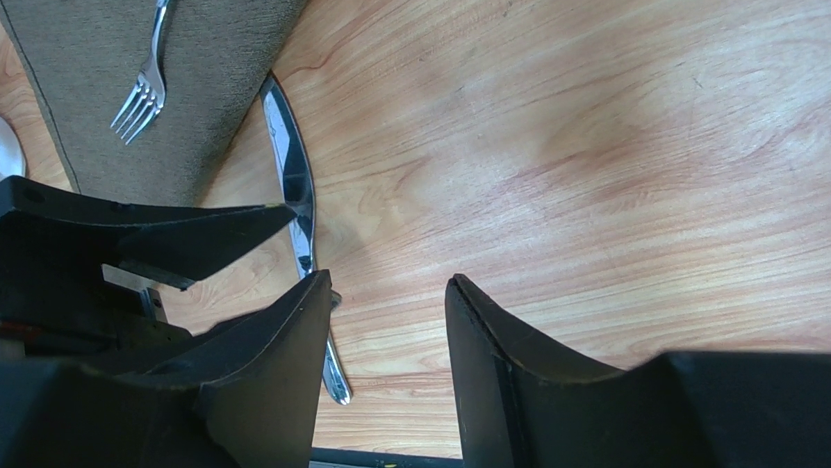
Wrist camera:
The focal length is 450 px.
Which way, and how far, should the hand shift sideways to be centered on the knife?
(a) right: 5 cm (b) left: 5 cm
b
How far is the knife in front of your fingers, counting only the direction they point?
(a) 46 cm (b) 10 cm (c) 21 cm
b
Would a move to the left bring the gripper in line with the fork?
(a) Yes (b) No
a
